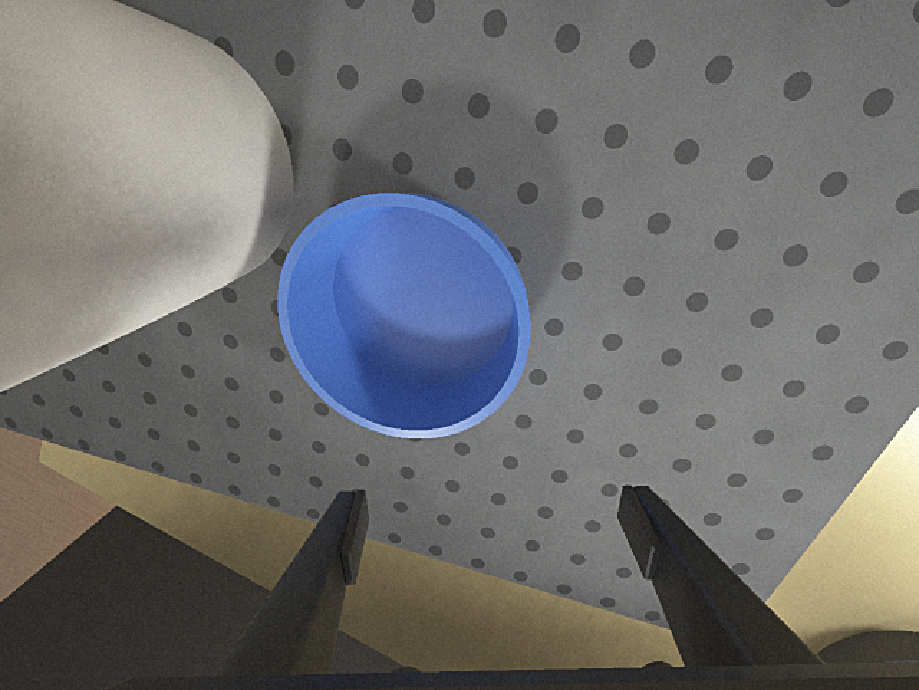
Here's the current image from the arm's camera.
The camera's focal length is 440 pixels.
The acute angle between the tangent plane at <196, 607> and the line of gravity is 0 deg.
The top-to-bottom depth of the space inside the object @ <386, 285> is 3.7cm.
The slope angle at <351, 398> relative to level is 86 deg.
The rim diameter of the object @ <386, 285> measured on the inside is 10.6cm.
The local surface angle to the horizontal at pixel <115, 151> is 89 deg.
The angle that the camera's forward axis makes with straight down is 26 deg.
